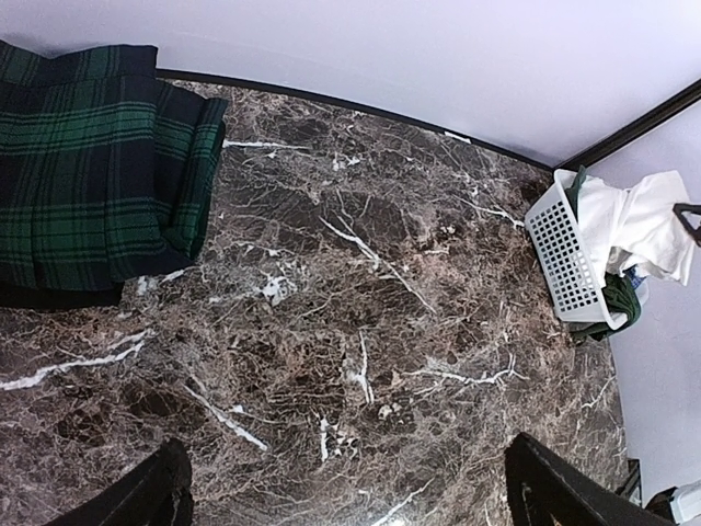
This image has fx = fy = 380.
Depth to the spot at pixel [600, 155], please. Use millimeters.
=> 710
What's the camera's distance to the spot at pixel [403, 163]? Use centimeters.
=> 48.2
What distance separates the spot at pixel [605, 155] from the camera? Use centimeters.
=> 70.3
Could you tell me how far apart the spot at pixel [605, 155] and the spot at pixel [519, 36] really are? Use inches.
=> 18.9
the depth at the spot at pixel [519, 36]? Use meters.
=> 0.406
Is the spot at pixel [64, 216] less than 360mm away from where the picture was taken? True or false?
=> true
